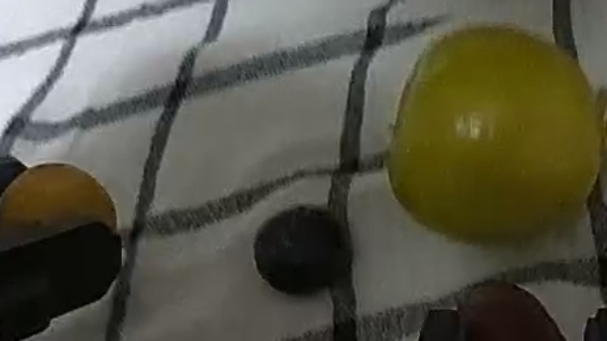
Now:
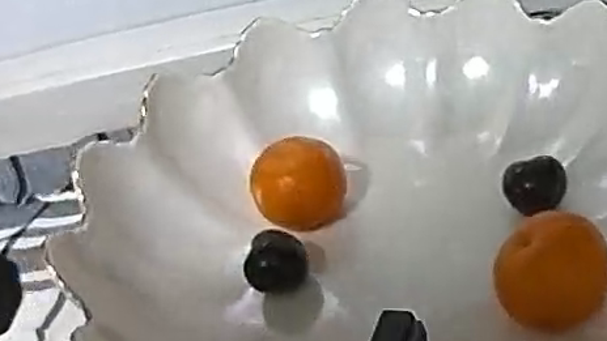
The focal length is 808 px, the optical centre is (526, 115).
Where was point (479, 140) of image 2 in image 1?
out of view
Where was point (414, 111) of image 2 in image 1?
out of view
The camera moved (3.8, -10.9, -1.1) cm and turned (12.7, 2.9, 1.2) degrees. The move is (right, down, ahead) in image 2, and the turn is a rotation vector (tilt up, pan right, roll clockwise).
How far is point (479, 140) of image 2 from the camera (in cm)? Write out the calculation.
In image 1: out of view, so can't triangulate
Depth ≈ 40.7 cm
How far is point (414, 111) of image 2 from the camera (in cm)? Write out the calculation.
In image 1: out of view, so can't triangulate
Depth ≈ 41.7 cm
